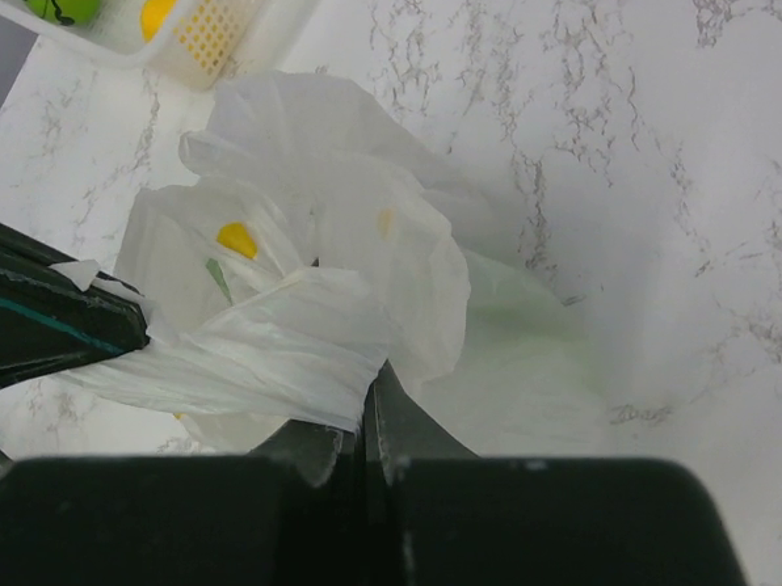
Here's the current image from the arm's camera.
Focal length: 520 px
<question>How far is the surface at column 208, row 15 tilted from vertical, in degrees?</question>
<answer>19</answer>
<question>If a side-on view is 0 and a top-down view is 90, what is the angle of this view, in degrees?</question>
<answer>69</answer>
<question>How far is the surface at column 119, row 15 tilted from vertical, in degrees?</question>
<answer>88</answer>
